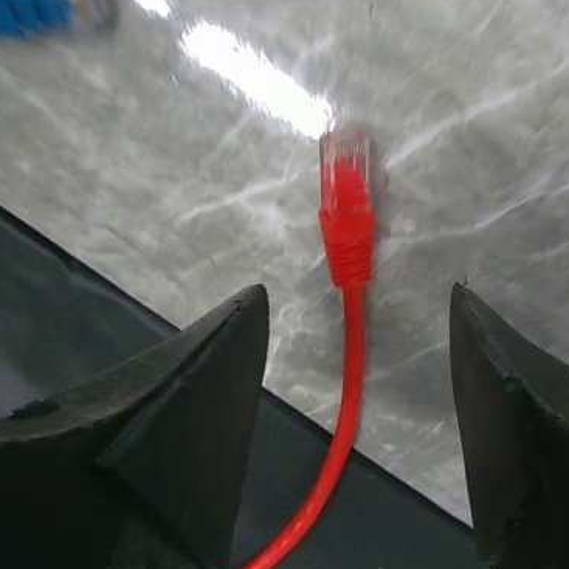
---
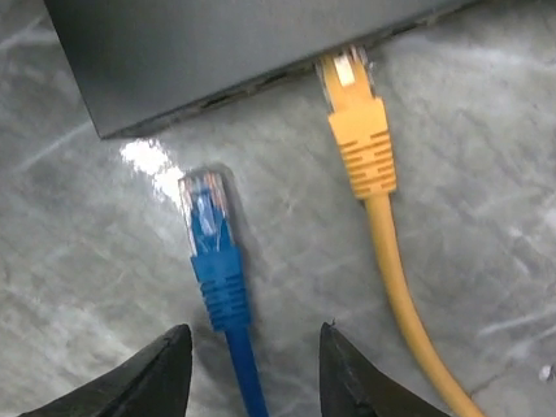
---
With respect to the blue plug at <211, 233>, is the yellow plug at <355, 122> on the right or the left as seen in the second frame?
Right

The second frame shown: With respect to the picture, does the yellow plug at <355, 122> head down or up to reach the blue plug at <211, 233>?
Down

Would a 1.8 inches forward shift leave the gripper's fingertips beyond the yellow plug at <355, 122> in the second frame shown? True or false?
True

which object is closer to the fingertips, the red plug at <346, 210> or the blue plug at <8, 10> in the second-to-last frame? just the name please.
The red plug

